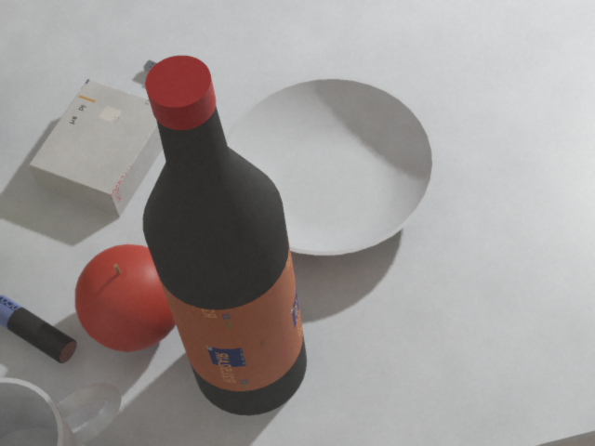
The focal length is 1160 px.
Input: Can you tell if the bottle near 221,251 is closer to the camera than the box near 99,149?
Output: yes
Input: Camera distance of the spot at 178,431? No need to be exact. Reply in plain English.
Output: It's about 76 cm away.
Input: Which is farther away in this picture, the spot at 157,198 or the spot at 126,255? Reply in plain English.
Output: I'd go with the spot at 126,255.
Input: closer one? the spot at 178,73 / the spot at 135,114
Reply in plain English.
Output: The spot at 178,73 is in front.
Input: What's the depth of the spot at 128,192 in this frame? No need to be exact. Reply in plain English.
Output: Approximately 85 cm.
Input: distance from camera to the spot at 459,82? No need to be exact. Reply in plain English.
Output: Approximately 89 cm.
